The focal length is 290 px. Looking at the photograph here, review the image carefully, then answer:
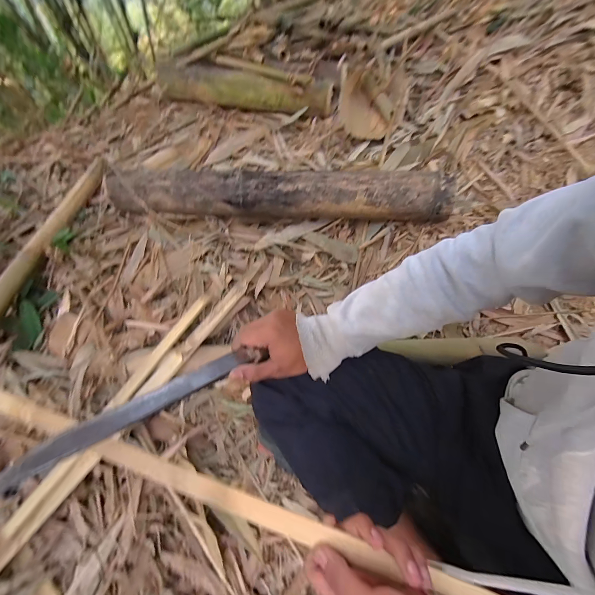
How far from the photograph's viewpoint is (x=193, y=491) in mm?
288

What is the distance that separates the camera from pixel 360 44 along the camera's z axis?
1.042 m

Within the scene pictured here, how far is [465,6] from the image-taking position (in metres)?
1.189

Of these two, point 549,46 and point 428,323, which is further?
point 549,46

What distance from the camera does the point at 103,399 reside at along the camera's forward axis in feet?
1.935

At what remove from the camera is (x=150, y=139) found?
105.2 cm

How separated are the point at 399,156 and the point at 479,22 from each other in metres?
0.787

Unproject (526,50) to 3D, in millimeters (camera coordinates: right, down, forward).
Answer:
(734, -791, 913)

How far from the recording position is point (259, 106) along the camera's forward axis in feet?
3.531

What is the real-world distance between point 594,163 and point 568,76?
12.64 inches

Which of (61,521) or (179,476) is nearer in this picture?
(179,476)

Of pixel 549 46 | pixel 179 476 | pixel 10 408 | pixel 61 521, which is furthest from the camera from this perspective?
pixel 549 46

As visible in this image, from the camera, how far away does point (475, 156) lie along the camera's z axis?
31.38 inches

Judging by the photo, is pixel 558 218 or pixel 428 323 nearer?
pixel 558 218

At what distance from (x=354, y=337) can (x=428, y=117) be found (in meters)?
0.876

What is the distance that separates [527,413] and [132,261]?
857 millimetres

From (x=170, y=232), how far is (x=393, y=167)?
0.657 m

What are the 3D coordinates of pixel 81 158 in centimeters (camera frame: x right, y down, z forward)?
(-77.1, -49.6, 101.8)

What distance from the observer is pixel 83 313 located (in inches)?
27.02

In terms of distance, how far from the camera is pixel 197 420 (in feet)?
2.013

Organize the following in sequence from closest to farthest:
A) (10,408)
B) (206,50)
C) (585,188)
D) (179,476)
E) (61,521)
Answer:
(585,188)
(179,476)
(10,408)
(61,521)
(206,50)

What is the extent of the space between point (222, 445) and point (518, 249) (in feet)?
1.931

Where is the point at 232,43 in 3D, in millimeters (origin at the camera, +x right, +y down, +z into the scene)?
(-250, -983, 1103)
